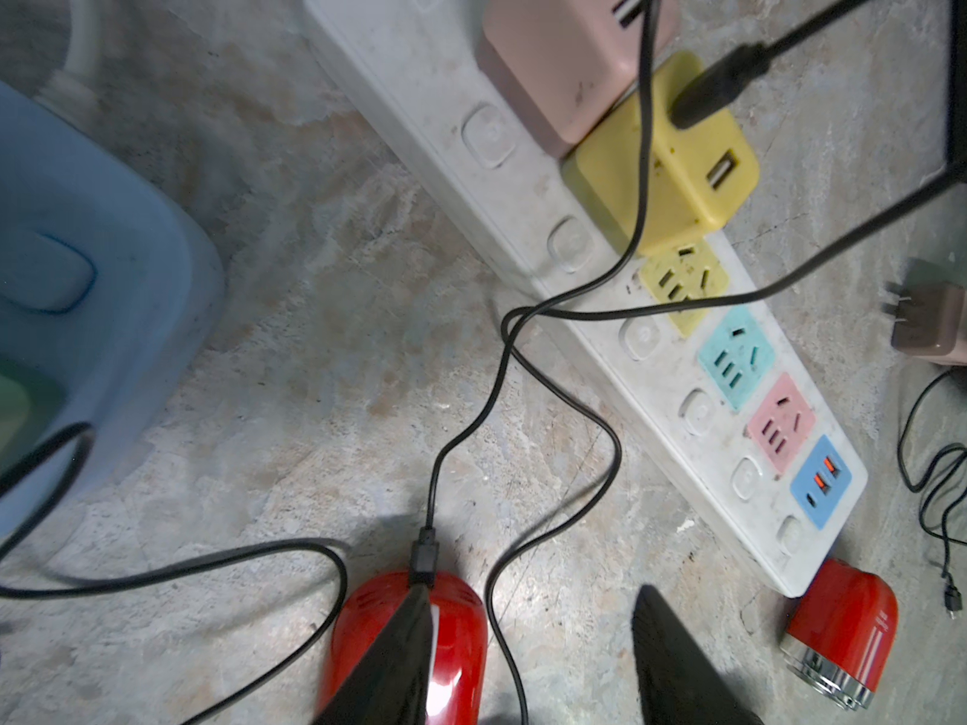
Q: Shove the yellow adapter at (703, 179) toward the white power strip at (392, 49): does it go right or left in this picture?
A: left
Q: Suppose a coordinate system puts the pink adapter at (558, 49) at a lower x than the white power strip at (392, 49). Toward which image side, left or right, does x increase?
A: left
Q: Which way should the yellow adapter at (703, 179) slide to get farther from the centre of the photo, left or right?
A: right
